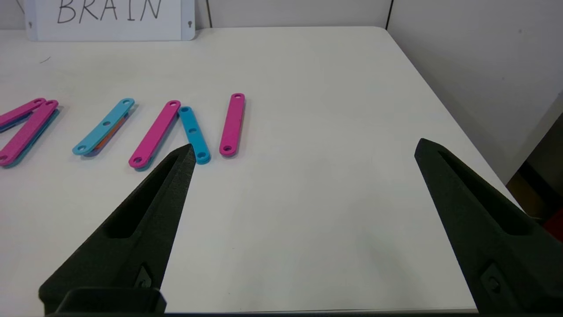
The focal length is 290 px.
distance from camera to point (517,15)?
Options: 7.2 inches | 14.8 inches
14.8 inches
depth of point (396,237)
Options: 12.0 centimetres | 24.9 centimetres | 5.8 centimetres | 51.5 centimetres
24.9 centimetres
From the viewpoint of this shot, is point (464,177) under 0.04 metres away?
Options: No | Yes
No
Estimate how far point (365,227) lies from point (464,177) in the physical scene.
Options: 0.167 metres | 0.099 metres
0.167 metres
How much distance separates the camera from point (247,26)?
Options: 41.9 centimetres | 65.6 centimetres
65.6 centimetres
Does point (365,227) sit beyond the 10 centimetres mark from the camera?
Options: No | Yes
Yes
